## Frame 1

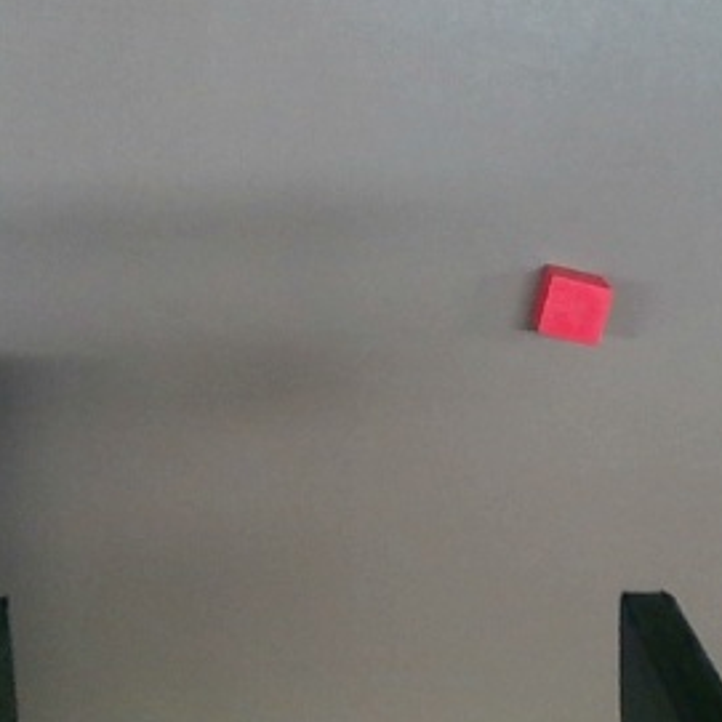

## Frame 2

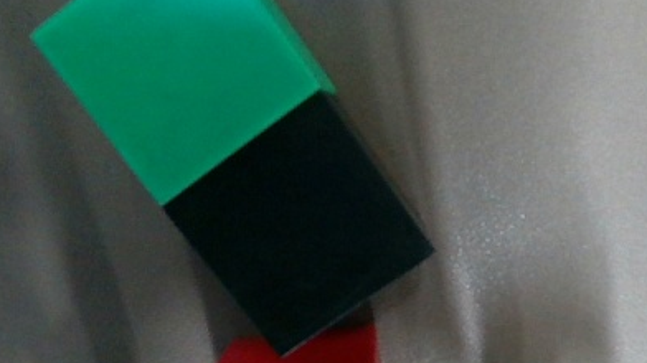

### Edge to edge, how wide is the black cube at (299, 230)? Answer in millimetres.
About 33mm, judging by the image.

